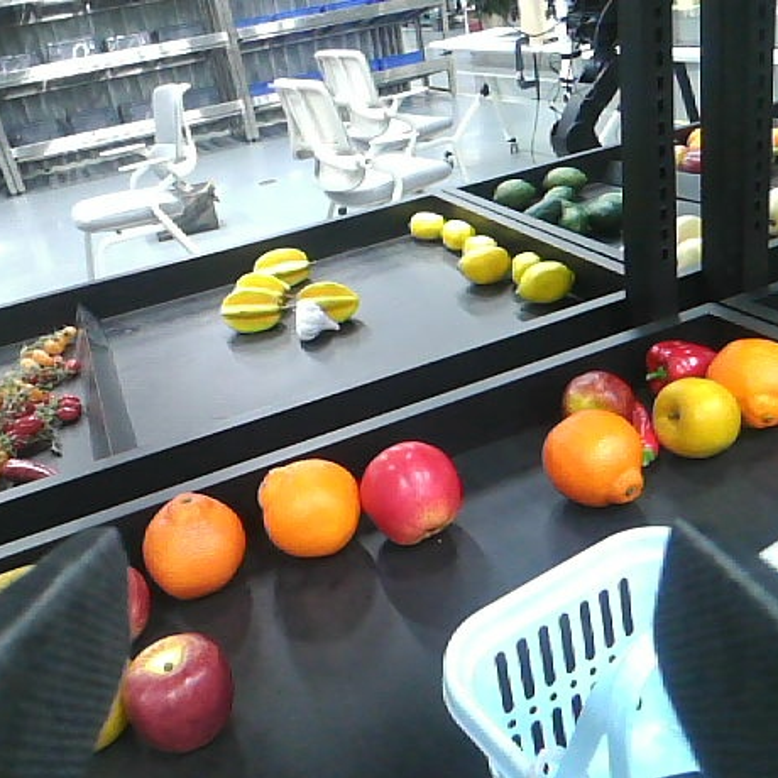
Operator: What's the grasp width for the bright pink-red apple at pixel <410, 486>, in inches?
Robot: Just about 3.5 inches.
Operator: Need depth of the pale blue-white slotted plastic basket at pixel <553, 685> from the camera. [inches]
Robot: I'd estimate 20.5 inches.
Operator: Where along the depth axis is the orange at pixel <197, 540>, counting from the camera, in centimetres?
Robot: The camera is 73.9 centimetres from the orange at pixel <197, 540>.
